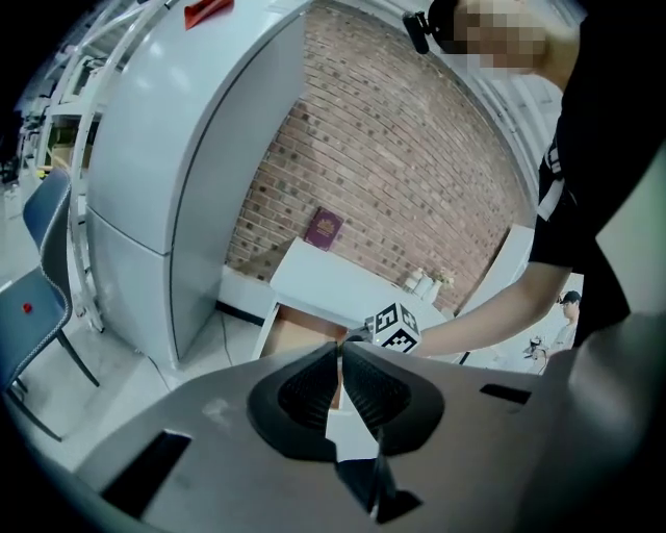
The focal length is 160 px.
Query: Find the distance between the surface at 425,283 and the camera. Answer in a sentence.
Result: In this image, the depth of the surface at 425,283 is roughly 1100 millimeters.
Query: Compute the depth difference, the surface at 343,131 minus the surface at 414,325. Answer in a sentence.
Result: The surface at 343,131 is more remote from the camera than the surface at 414,325 by 472 millimeters.
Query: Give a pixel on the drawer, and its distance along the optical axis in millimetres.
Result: 301,338, 573 millimeters
